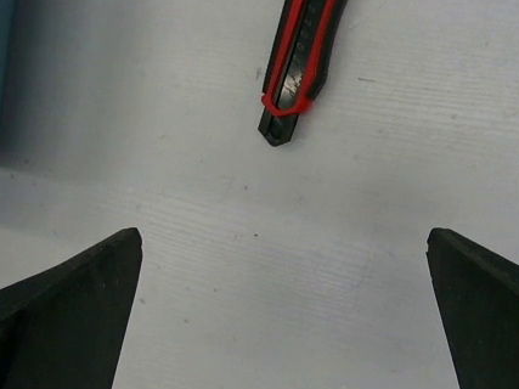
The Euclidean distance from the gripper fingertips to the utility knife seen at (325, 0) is 157 millimetres.
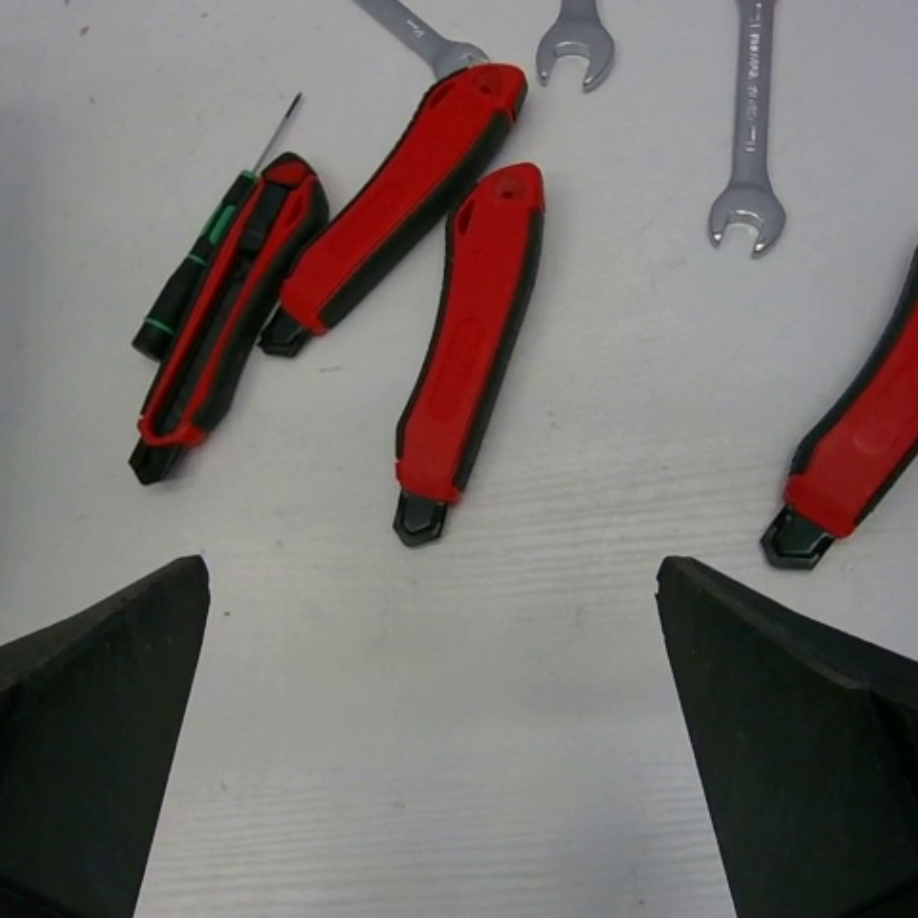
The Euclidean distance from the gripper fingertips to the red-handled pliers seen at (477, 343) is 159 millimetres.
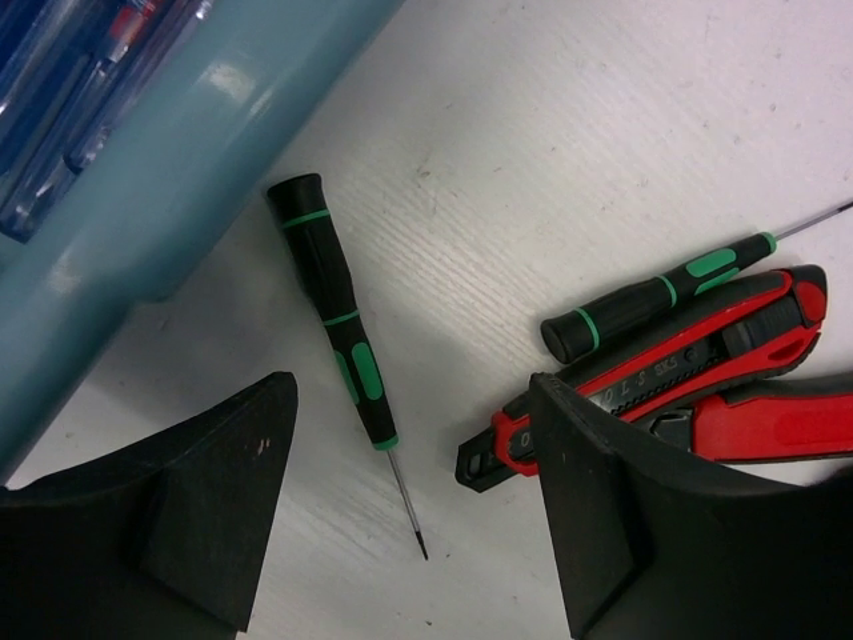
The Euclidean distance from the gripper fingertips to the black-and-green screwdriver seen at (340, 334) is 36 millimetres.
